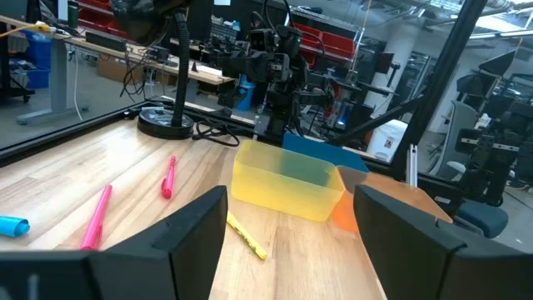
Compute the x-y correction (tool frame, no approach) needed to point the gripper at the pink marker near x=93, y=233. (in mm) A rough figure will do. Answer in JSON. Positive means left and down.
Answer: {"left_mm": 201, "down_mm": 127}
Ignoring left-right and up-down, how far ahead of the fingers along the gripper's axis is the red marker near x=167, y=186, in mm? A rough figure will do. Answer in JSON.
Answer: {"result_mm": 271}
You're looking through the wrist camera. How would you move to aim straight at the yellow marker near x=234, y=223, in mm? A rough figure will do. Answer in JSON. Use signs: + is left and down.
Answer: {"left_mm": 59, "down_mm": 166}
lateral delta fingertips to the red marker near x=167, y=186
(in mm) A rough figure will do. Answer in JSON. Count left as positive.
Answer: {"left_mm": 165}
